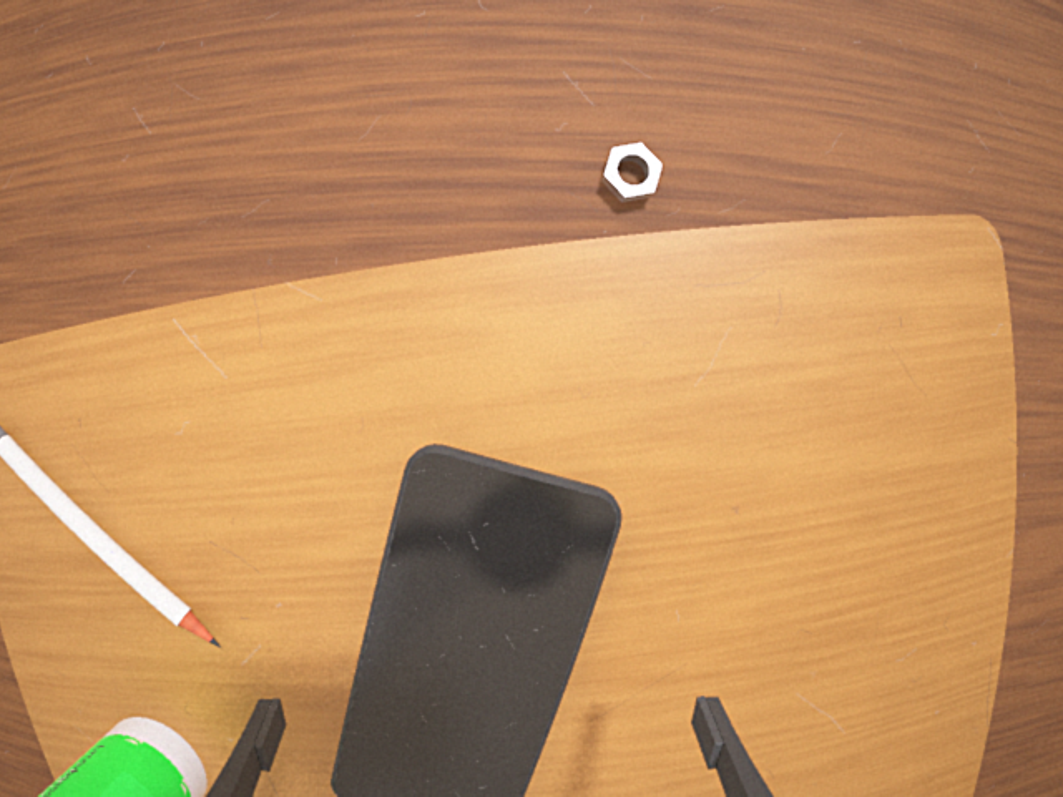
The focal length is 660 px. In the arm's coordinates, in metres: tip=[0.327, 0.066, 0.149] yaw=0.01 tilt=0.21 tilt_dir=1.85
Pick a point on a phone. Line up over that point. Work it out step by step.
Phone: at (472, 626)
Where the gripper would land: (500, 613)
Offset right in the picture ≈ -0.009 m
Offset up in the picture ≈ -0.005 m
Picture right, in the arm's axes = (cos(yaw), sin(yaw)) = (cos(0.01), sin(0.01)) = (1.000, 0.010)
Picture up, in the arm's axes = (-sin(yaw), cos(yaw)) = (-0.010, 1.000)
Move = offset right × picture right + offset up × picture up = -0.009 × (1.000, 0.010) + (-0.005) × (-0.010, 1.000) = (-0.009, -0.005) m
Target = tip + move = (0.327, 0.066) + (-0.009, -0.005) = (0.318, 0.061) m
Distance to move = √((-0.009)² + (-0.005)²) = 0.010 m
Lined up already (within 0.02 m)? 0.010 < 0.02, so yes
